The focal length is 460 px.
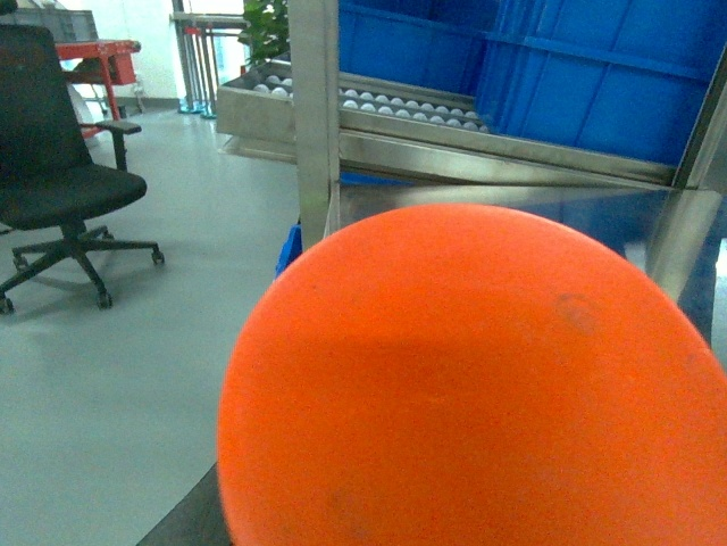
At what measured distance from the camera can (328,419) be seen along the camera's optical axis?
0.063m

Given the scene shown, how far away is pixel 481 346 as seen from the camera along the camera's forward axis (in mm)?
66

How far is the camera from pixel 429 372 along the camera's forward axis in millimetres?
65

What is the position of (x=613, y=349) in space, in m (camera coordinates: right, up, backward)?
(0.035, -0.010, -0.066)

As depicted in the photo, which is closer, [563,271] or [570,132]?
[563,271]

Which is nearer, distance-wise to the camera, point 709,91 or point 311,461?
point 311,461

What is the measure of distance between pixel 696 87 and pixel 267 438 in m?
0.936

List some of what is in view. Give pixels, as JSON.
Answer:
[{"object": "black wheeled office chair", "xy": [57, 171]}]

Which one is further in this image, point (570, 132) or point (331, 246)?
point (570, 132)

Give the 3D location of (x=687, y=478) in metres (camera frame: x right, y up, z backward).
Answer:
(0.041, -0.026, -0.059)

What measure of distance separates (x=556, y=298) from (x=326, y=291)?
36mm

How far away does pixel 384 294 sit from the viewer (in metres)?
0.071

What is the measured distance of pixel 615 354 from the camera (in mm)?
66

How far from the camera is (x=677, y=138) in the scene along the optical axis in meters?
0.785

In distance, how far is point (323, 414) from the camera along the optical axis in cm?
6.3

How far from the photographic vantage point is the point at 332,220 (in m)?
0.597

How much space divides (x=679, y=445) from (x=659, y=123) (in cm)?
89.7

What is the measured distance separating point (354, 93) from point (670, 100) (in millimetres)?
638
